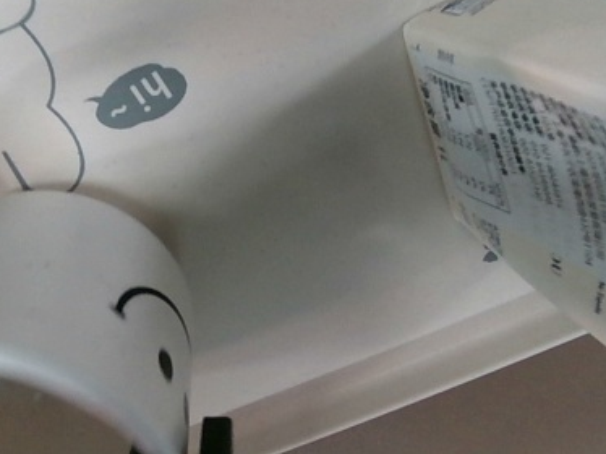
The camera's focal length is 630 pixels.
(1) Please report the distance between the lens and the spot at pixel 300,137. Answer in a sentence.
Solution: I'd say 19.9 centimeters.
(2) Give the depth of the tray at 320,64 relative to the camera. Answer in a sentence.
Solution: The depth is 19.1 centimeters.
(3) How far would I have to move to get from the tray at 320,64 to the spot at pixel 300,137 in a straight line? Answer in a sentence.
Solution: They're about 2.3 centimeters apart.
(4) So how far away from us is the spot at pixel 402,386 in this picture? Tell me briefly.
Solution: Depth: 24.2 centimeters.
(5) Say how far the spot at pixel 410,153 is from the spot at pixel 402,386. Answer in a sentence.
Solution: It's about 9.0 centimeters.
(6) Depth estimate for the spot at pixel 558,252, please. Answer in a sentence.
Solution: The depth is 16.2 centimeters.
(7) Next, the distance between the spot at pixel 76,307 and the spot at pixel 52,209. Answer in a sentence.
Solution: I get 4.8 centimeters.
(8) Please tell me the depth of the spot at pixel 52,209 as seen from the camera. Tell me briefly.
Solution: Roughly 17.0 centimeters from the viewpoint.
